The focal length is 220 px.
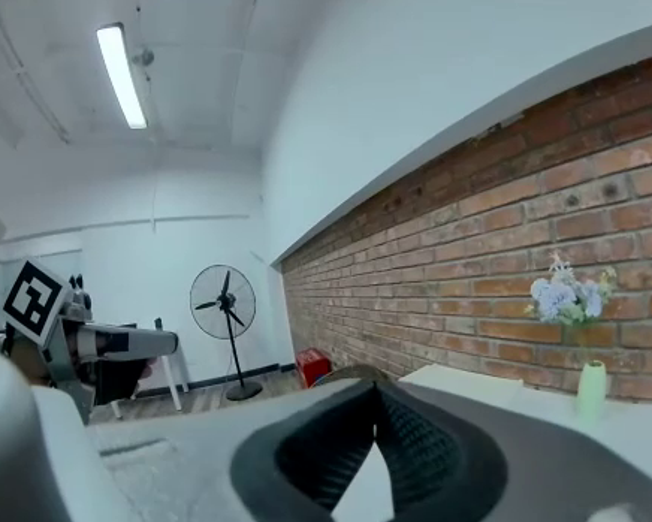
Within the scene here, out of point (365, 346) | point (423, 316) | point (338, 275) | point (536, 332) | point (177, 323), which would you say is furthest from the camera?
point (177, 323)

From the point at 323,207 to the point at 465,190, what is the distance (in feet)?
2.391

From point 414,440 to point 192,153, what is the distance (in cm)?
379.5

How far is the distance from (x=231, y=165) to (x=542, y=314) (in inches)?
141.42

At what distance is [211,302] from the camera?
91.83 inches

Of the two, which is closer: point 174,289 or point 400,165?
point 400,165

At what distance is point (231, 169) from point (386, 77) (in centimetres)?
295.2

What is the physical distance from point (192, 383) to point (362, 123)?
3.220 meters

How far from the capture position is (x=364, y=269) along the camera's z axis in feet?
3.623

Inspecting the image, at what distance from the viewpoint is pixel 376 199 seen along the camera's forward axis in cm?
97.3

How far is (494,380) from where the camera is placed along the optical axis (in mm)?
373

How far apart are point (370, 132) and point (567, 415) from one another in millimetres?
990

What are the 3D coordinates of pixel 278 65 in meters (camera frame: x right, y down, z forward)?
(-0.541, -1.869, 1.834)

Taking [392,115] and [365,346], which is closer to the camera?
[392,115]

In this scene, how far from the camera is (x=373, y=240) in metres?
1.017

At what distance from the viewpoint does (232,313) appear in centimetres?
231.6

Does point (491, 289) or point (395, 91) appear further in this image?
point (395, 91)

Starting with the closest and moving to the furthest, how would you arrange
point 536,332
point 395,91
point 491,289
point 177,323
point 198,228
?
point 536,332 → point 491,289 → point 395,91 → point 177,323 → point 198,228

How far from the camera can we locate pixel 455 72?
1.288 ft

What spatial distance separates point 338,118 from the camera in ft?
3.140

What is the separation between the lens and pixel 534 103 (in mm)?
303

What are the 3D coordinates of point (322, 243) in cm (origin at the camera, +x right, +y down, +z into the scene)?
(-2.8, -12.6, 159.7)

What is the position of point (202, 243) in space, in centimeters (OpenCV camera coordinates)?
(-157.9, -22.9, 283.0)
